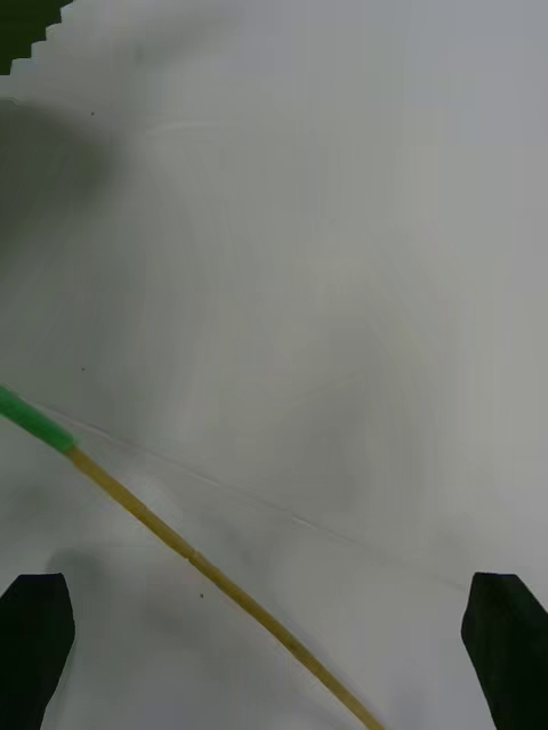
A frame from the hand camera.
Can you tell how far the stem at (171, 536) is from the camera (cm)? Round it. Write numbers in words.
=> twelve centimetres
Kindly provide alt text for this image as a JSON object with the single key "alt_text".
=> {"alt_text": "A slender two-toned stick on a pale surface, viewed between two dark gripper fingers."}
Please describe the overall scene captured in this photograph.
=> A thin yellowish-brown stick with a green section at one end lies diagonally across a pale, smooth surface. Two dark gripper fingers are visible at the lower left and lower right edges, and soft shadows fall across the surface.
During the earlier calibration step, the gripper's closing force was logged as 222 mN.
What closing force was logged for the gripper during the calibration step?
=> 222 mN
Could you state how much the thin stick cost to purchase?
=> The price of the stick cannot be determined from the photograph.
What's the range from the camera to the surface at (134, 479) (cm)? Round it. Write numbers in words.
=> twelve centimetres
